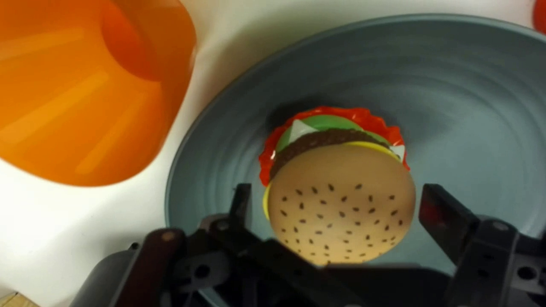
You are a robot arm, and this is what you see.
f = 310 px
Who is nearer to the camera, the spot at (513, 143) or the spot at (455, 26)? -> the spot at (455, 26)
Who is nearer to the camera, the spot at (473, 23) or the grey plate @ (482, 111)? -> the spot at (473, 23)
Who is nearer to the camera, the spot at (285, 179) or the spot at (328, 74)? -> the spot at (285, 179)
